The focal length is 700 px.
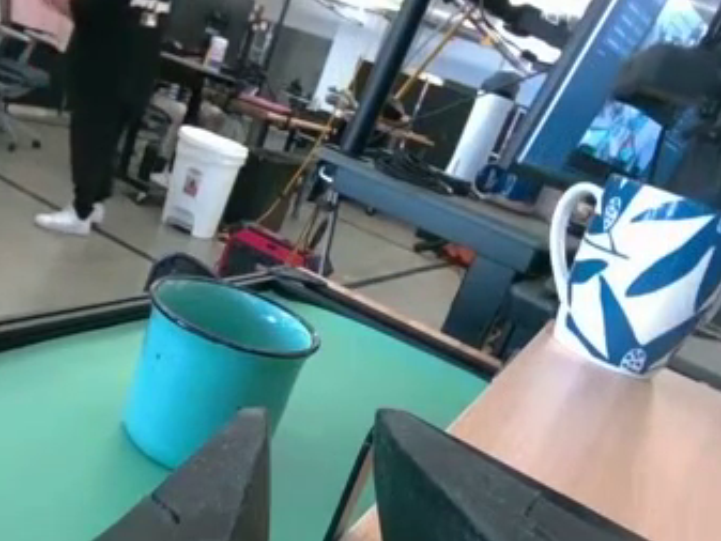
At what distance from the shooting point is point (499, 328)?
122.2 centimetres

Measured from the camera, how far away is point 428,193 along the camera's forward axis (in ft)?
4.066

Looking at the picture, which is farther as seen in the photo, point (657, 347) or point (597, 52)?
point (597, 52)

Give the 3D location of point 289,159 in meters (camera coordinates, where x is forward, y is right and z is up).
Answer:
(4.372, -0.454, 0.692)

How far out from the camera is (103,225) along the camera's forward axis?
3483 mm

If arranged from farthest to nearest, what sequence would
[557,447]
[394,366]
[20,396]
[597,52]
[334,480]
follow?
1. [597,52]
2. [394,366]
3. [334,480]
4. [20,396]
5. [557,447]

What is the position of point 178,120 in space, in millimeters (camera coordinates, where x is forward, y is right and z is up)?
(4309, -1150, 942)

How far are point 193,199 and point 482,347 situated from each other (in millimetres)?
2941

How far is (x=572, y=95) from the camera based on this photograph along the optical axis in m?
1.047

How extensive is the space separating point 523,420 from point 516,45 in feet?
3.983

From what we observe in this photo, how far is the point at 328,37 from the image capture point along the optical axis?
194.48 inches

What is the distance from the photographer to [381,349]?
0.754 metres

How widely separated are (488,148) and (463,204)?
0.839ft

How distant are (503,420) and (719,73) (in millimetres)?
275

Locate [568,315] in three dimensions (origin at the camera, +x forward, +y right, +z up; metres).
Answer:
(0.448, 0.126, -0.029)

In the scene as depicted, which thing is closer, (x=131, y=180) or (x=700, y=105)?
(x=700, y=105)

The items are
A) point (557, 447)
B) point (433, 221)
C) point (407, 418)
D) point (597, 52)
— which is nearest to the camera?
point (407, 418)

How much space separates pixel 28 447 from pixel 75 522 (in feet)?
0.215

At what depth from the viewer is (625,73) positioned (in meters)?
0.450

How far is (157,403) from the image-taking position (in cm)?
39.7

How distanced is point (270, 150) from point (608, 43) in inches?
136.91

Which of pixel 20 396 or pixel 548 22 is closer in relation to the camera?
pixel 20 396

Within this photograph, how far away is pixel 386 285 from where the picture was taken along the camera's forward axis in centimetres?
358.4
